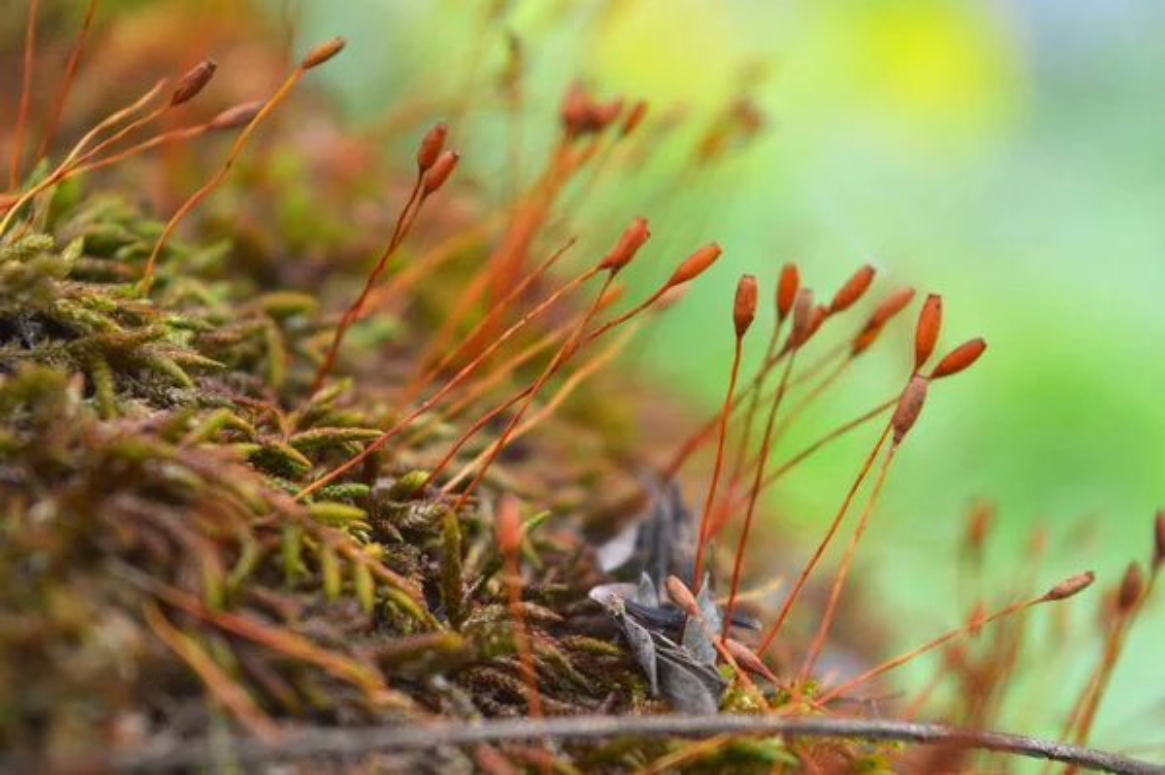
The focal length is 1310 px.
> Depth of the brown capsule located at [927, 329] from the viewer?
4.4 centimeters
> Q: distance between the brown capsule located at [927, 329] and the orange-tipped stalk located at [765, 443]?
0.7 centimeters
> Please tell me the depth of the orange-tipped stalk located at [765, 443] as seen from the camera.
4.5 centimeters
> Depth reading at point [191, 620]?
3.5 centimeters
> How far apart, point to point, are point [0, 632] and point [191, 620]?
0.5 centimeters
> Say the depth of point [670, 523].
5.1 centimeters
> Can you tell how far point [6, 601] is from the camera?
3.3 centimeters
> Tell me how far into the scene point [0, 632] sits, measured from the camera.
3.2 centimeters
